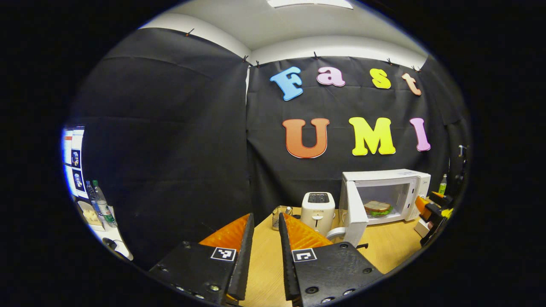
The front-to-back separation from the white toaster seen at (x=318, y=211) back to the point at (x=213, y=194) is 0.310 meters.
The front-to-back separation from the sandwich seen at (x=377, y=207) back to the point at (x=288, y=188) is 0.521 meters.
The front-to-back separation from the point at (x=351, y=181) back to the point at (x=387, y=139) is 0.251 meters.
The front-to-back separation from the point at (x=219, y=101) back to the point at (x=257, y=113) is 0.228 meters.
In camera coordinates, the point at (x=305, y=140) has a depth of 0.879 meters.
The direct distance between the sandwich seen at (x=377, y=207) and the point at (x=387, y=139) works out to 0.615 meters.
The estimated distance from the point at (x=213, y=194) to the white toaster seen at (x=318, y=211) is 0.581 meters.
